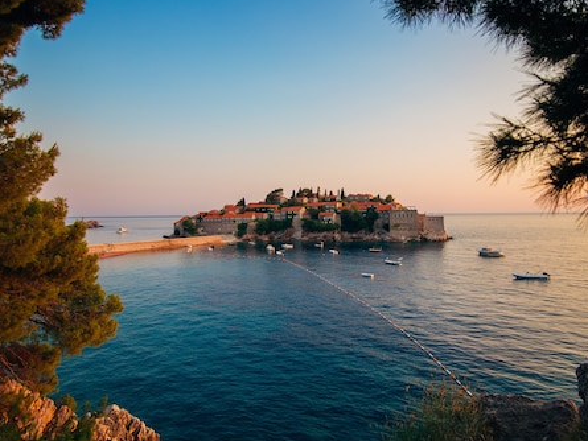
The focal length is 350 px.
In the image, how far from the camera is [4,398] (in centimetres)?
730

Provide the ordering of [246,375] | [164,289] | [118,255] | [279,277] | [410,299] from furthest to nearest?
1. [118,255]
2. [279,277]
3. [164,289]
4. [410,299]
5. [246,375]

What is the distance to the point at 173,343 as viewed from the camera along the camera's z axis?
840 inches

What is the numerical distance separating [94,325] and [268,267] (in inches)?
1755

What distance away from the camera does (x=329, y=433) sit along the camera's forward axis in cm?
1178

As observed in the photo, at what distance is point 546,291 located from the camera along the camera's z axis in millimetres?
34100

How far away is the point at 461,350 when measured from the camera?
746 inches

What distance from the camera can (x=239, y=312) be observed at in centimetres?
2875

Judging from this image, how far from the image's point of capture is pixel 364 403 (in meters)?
13.7

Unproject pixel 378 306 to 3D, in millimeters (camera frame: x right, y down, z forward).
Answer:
(7234, 7341, 29371)

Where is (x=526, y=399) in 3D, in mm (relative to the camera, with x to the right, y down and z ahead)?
(6802, 5232, 9826)

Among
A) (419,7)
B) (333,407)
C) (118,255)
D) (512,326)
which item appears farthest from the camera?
(118,255)

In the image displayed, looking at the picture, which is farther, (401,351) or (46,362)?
(401,351)

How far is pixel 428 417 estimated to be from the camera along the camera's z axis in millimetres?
8413

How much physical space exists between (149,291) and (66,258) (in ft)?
103

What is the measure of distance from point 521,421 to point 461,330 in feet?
48.9

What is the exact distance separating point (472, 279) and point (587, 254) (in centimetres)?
4316

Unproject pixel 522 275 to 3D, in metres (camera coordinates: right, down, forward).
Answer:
(27.01, 6.51, 39.77)

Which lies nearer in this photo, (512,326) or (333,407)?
(333,407)

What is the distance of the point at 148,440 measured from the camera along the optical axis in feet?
37.4

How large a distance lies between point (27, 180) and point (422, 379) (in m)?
15.8

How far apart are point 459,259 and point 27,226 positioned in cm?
6241

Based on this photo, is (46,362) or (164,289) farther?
(164,289)
